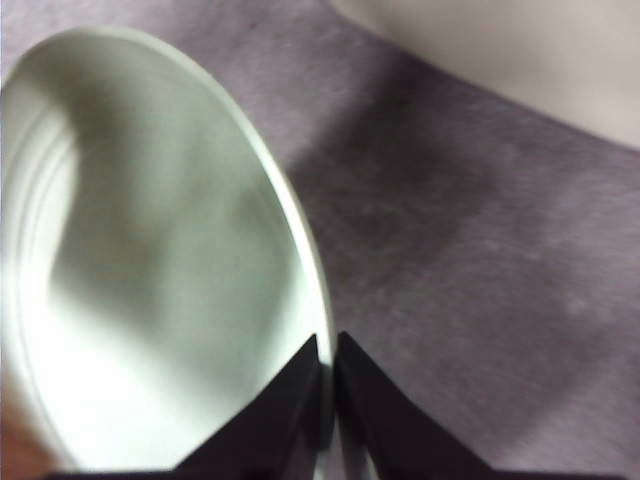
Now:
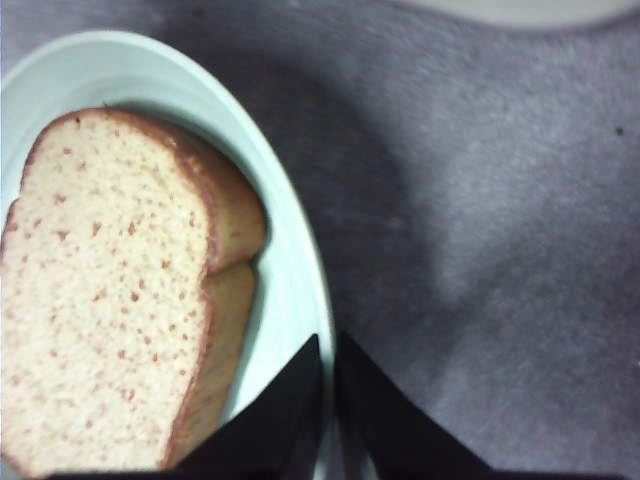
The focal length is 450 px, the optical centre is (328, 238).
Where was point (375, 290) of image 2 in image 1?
[516, 301]
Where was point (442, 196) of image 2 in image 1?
[572, 247]
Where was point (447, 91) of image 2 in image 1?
[582, 182]
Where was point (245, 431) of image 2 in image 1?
on the gripper
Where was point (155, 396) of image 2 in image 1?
hidden
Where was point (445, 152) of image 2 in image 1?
[577, 220]
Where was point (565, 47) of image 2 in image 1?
out of view
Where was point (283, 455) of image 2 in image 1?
on the gripper
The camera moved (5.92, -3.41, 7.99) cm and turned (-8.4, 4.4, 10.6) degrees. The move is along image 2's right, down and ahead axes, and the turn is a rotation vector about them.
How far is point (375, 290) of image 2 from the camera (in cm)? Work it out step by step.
Same point in image 1: (516, 301)
Lens distortion: small
With the camera's turn undone = (516, 301) rotated by (8.4, -4.4, -10.6) degrees = (478, 203)
Parallax in x = 478 - 375 = 103 px
Pixels from centre = 478 - 328 = 150 px
Depth = (focal length * move right - pixels from centre * move ahead) / parallax = (450 * 5.92 - 150 * 7.99) / 103 = (2664 - 1198.5) / 103 = 1465.5 / 103 = 14.2 cm
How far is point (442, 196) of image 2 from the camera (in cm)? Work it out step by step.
Same point in image 1: (572, 247)
Lens distortion: small
With the camera's turn undone = (572, 247) rotated by (8.4, -4.4, -10.6) degrees = (524, 141)
Parallax in x = 524 - 442 = 82 px
Pixels from centre = 524 - 328 = 196 px
Depth = (focal length * move right - pixels from centre * move ahead) / parallax = (450 * 5.92 - 196 * 7.99) / 82 = (2664 - 1566.04) / 82 = 1097.96 / 82 = 13.4 cm
